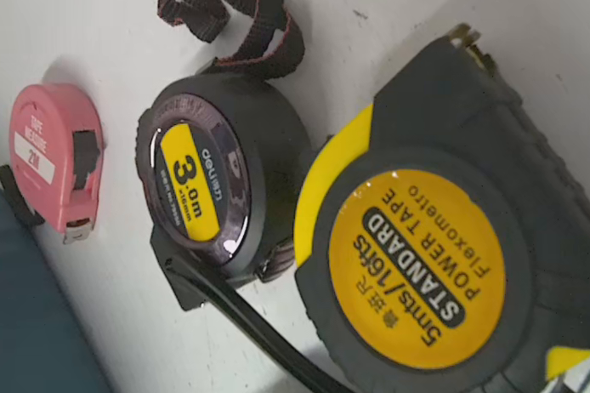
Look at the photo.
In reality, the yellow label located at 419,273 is 0.037m wide.
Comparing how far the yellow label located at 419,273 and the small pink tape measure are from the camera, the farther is the small pink tape measure.
